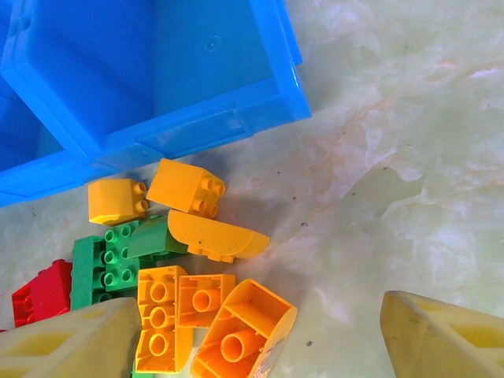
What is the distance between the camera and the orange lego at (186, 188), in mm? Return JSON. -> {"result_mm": 207}
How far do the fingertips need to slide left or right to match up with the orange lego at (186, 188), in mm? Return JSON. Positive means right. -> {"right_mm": -48}
